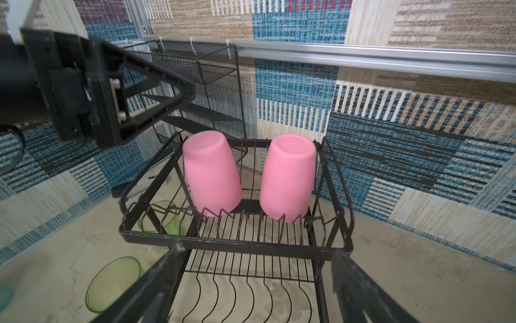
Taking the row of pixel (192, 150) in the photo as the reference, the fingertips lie below it.
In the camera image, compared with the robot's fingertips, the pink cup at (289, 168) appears higher.
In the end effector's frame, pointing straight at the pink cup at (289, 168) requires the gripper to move down.
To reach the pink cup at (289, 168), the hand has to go right.
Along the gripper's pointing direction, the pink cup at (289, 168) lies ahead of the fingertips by 0.141 meters.
